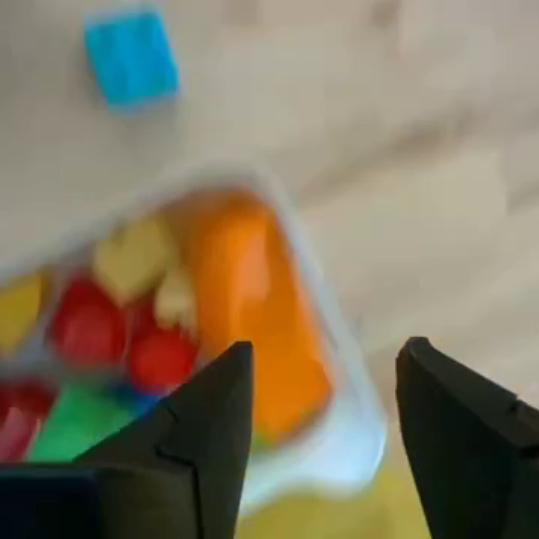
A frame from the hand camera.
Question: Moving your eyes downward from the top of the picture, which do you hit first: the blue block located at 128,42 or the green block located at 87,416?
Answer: the blue block

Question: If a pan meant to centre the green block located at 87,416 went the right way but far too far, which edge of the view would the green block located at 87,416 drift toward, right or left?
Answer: right

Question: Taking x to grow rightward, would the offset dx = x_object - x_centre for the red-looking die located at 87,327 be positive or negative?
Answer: negative

